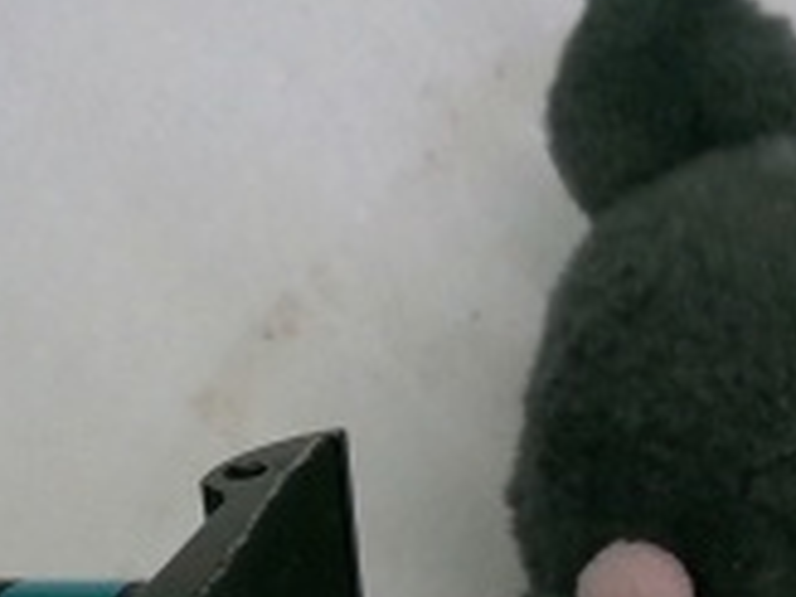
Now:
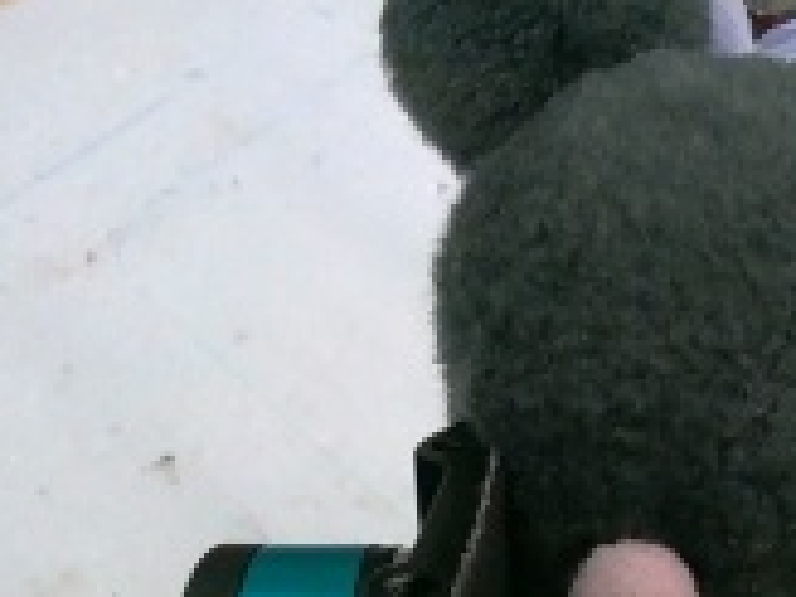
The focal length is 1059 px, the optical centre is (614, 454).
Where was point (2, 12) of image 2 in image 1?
out of view
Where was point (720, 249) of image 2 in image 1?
moved
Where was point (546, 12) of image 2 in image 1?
moved
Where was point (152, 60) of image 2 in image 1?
out of view
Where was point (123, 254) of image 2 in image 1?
out of view
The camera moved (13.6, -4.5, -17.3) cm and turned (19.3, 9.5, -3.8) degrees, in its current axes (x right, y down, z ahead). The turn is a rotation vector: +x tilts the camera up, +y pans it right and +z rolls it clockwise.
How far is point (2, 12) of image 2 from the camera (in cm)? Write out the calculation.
In image 1: out of view, so can't triangulate
Depth ~ 52.4 cm
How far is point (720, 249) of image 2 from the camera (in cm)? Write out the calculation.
In image 1: it moved, so can't triangulate
Depth ~ 7.7 cm
